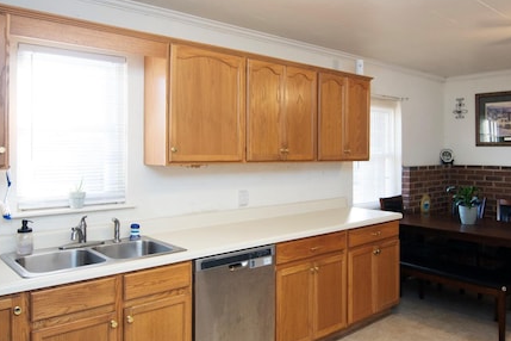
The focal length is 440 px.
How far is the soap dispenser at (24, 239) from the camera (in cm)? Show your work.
Endpoints: (24, 219), (24, 256)
Actual size ≈ 19.1 cm
Apparent size = 256 - 219 = 37 px
Depth = focal length · actual size / apparent size = 440 · 19.1 / 37 = 227.1 cm
